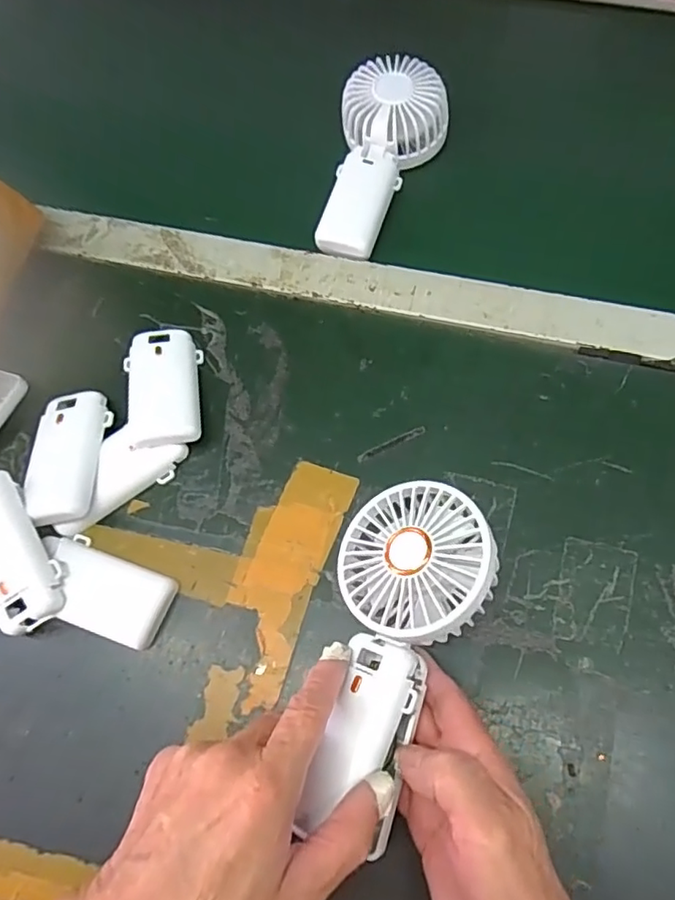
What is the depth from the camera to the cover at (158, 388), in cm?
39.7
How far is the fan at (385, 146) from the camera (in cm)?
45.2
